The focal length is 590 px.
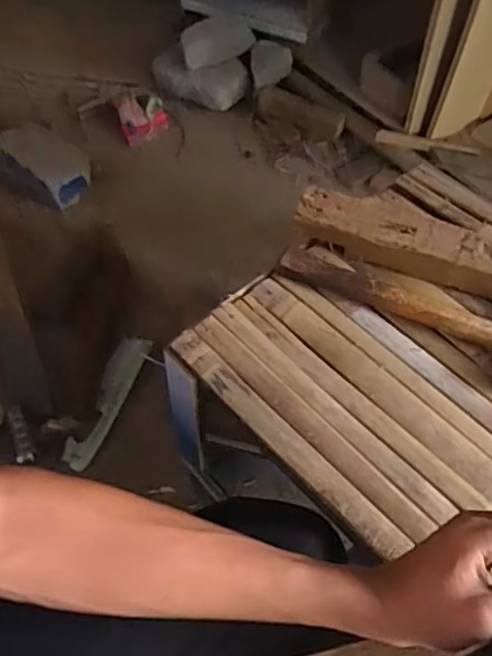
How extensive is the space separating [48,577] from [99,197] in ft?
2.999

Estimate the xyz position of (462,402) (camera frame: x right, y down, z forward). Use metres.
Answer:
(0.184, 0.064, 0.490)

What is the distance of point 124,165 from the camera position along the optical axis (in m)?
1.204

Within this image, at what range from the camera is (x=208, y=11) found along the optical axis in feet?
4.376

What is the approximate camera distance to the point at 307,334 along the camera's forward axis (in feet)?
1.734

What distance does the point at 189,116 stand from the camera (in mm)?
1311

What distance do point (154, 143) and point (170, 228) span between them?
232 millimetres

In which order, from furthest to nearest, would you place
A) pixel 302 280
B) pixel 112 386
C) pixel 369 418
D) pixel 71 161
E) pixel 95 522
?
pixel 71 161
pixel 112 386
pixel 302 280
pixel 369 418
pixel 95 522

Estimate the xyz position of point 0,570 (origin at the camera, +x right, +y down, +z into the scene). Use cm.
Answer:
(-13.3, 13.2, 33.0)

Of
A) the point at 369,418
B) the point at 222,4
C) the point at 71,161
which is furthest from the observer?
the point at 222,4

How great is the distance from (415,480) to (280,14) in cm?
121.5

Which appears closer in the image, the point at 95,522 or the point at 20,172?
the point at 95,522

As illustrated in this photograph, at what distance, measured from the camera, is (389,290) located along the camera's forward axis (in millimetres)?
526

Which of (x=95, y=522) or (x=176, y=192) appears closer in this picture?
(x=95, y=522)

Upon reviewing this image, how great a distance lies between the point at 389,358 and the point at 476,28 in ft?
2.462

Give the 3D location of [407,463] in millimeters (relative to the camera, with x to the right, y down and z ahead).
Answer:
(128, 108, 459)

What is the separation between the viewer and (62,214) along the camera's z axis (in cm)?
113.3

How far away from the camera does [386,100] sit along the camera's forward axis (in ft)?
4.092

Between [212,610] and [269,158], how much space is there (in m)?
1.036

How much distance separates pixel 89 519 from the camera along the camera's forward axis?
34.1 cm

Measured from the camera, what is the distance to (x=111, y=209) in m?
1.127

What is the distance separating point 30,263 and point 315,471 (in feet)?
2.631
